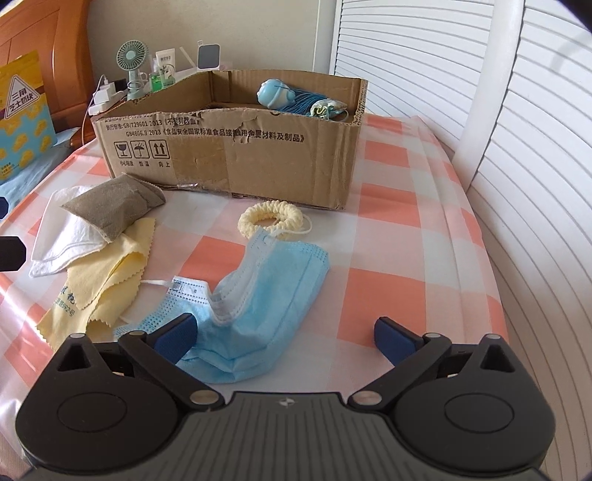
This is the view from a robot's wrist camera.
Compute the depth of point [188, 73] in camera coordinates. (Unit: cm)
That's 71.0 cm.
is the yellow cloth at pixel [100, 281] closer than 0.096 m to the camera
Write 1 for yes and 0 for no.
0
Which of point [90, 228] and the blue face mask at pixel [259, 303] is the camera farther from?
Point [90, 228] is further away.
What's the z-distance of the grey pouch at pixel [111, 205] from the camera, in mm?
Somewhere near 181 mm.
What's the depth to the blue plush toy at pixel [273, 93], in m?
Somewhere near 0.335 m.
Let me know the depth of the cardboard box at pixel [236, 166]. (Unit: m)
0.209 m or so.
